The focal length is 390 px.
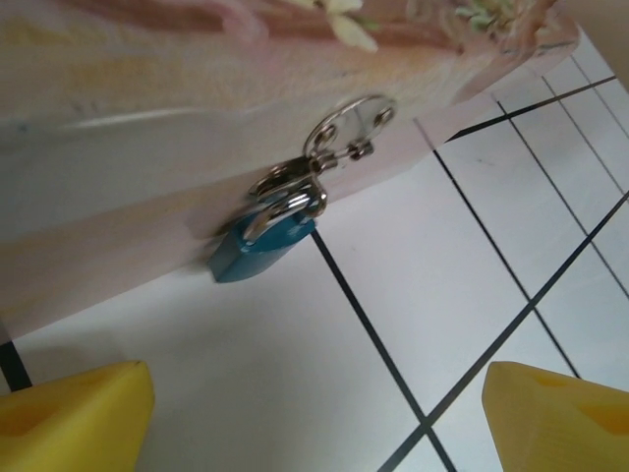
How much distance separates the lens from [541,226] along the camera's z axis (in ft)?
0.775

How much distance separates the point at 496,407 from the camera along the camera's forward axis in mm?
88

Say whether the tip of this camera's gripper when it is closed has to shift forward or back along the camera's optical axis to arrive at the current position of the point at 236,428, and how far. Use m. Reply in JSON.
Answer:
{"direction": "forward", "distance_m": 0.018}

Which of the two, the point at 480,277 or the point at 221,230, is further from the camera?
the point at 480,277

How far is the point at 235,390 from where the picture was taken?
11.6 cm

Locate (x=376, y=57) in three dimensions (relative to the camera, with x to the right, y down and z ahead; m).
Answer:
(0.011, -0.031, 0.067)

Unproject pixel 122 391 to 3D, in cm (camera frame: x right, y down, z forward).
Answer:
(-4.0, 3.2, 8.1)

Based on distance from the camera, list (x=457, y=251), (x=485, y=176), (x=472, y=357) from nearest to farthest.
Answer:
(x=472, y=357), (x=457, y=251), (x=485, y=176)

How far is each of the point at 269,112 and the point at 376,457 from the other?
4.69 inches

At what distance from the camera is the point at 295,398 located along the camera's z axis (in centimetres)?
12.3

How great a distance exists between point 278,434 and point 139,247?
7.2 cm

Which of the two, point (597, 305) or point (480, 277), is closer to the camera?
point (480, 277)

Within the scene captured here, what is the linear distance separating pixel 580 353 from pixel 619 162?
230 mm

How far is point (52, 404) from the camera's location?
71mm

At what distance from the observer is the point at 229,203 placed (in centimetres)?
8.5

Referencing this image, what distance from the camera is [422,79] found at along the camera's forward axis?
7.9cm

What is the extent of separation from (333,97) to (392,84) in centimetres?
1.5

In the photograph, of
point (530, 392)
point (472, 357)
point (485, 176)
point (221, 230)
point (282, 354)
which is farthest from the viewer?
point (485, 176)

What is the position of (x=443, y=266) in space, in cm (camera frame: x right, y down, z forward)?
(6.1, 1.3, 18.0)

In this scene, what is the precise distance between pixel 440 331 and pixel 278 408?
0.260 feet

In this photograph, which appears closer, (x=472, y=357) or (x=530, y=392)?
(x=530, y=392)

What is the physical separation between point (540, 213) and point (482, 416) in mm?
143

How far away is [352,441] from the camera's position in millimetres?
127

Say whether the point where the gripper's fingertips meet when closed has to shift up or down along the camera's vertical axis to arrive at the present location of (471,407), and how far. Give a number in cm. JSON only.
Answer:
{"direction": "down", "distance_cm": 3.4}

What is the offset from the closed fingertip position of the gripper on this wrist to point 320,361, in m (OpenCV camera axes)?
(0.001, 0.008, 0.039)

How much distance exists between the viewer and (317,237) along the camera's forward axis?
0.499 ft

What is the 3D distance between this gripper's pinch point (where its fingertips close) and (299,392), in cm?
3.5
